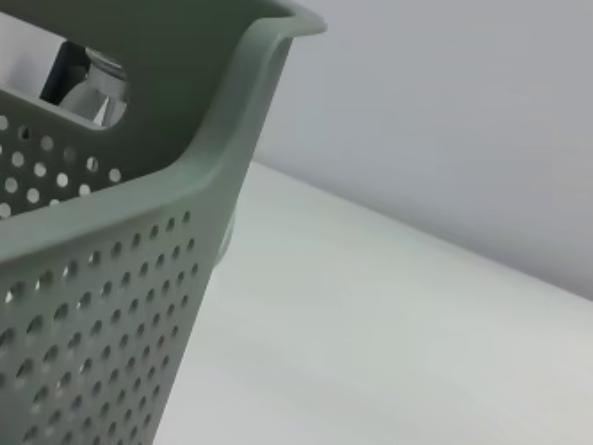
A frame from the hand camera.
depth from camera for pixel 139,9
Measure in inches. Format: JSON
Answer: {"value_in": 13.9}
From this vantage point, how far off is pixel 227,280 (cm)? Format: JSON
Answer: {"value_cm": 63.8}
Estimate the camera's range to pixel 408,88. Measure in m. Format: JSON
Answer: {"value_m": 0.865}
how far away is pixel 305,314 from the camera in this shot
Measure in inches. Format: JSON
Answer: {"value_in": 24.7}
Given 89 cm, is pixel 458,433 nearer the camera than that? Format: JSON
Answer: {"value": true}
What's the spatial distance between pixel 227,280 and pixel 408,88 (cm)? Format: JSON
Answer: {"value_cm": 29.6}
